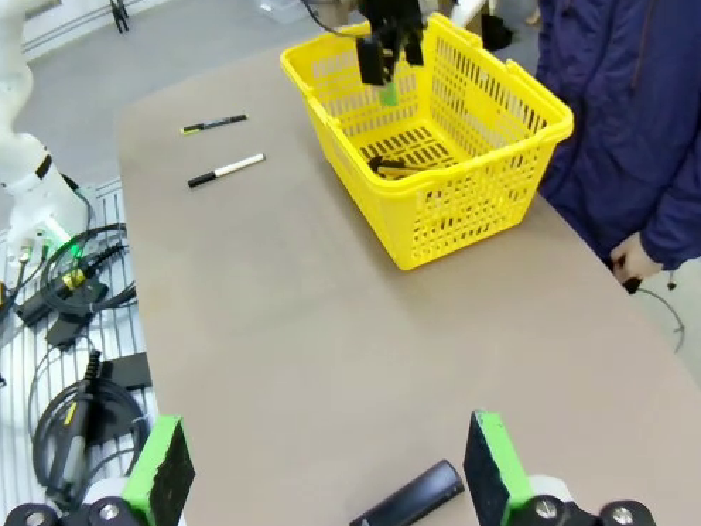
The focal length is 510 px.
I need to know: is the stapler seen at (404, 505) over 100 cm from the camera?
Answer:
no
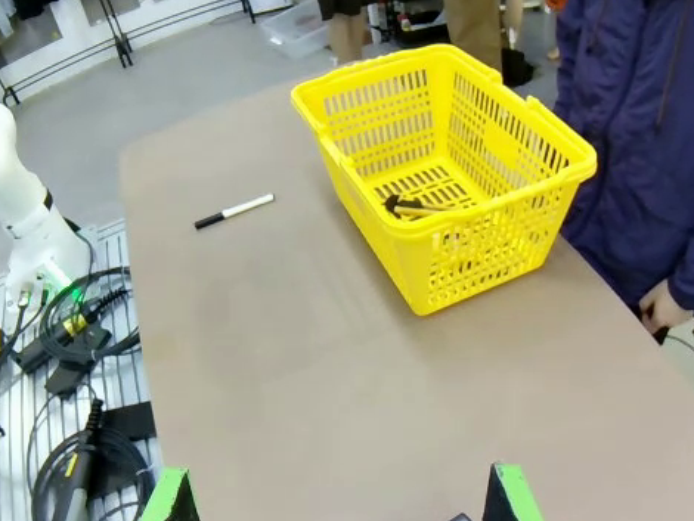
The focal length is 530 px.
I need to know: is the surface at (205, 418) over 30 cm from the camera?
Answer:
yes
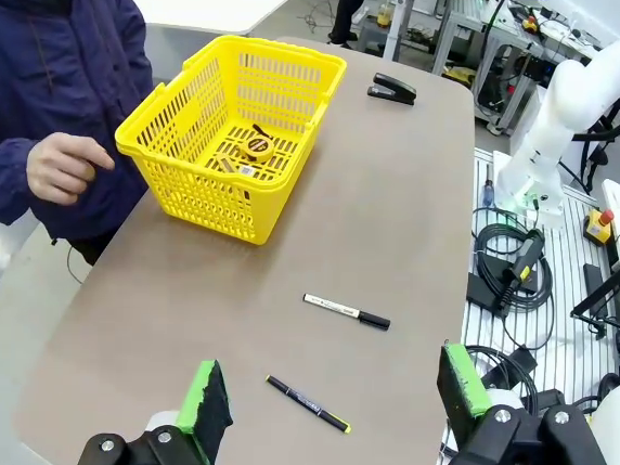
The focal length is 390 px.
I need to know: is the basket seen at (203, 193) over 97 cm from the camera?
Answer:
no
